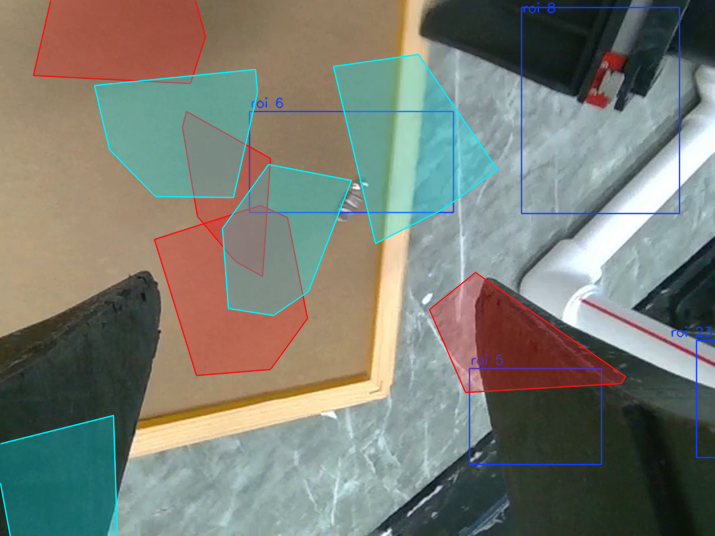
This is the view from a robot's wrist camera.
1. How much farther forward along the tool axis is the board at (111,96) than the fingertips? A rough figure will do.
4 in or so.
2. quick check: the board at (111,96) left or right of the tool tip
left
